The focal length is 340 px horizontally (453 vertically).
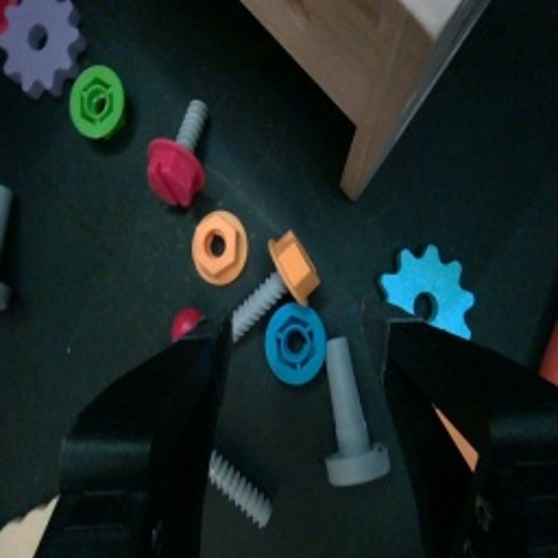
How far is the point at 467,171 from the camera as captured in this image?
17.7 centimetres

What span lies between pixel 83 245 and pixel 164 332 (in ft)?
0.180

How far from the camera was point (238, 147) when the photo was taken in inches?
7.02

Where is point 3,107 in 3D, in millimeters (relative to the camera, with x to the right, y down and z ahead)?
(-149, -68, 182)

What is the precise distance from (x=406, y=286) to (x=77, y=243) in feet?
0.559

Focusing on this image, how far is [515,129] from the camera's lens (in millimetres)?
177

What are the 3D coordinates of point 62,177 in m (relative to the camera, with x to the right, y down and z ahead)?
(-0.116, -0.040, 0.180)

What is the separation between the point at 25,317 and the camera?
0.176m

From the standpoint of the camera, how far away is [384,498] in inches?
6.68

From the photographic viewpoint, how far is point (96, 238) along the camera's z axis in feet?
0.581

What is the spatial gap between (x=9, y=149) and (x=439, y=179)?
22.8 centimetres

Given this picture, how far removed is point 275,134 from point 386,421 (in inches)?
4.87

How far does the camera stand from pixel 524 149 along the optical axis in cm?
17.7

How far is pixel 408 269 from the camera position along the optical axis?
0.565 feet

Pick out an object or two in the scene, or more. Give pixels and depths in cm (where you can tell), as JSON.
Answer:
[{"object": "red bolt", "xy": [168, 160], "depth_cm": 15.3}, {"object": "blue nut", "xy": [295, 341], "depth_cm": 17.1}, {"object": "blue gear", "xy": [434, 290], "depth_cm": 17.1}, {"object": "grey bolt", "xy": [349, 415]}, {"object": "orange nut", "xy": [214, 245]}, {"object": "wooden box", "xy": [369, 66]}]
